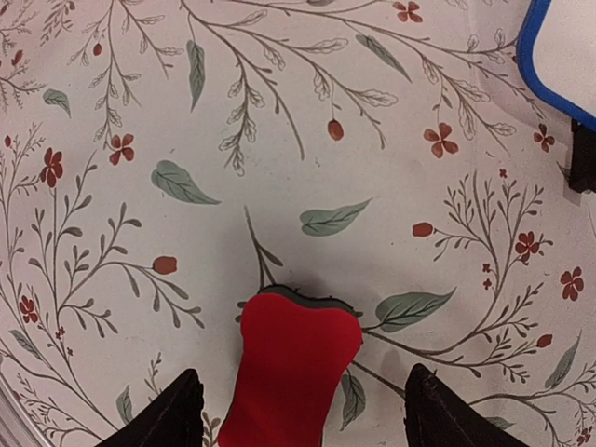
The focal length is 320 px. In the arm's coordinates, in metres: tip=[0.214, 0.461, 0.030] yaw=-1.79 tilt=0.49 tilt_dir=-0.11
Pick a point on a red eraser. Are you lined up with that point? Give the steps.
Red eraser: pixel (301, 348)
Going straight down, the gripper lands at: (303, 384)
Offset right in the picture ≈ 0.000 m
Offset up in the picture ≈ 0.013 m
Picture right, in the arm's axes = (cos(yaw), sin(yaw)) = (cos(-1.79), sin(-1.79)) = (-0.217, -0.976)
Picture up, in the arm's axes = (-sin(yaw), cos(yaw)) = (0.976, -0.217)
Move = offset right * picture right + offset up * picture up = 0.000 * (-0.217, -0.976) + 0.013 * (0.976, -0.217) = (0.013, -0.003) m
Target = tip + move = (0.214, 0.461) + (0.013, -0.003) = (0.227, 0.458) m
Length of the move = sqrt(0.013^2 + (-0.003)^2) = 0.013 m
Lined up (within 0.02 m)? 0.013 < 0.02, so yes
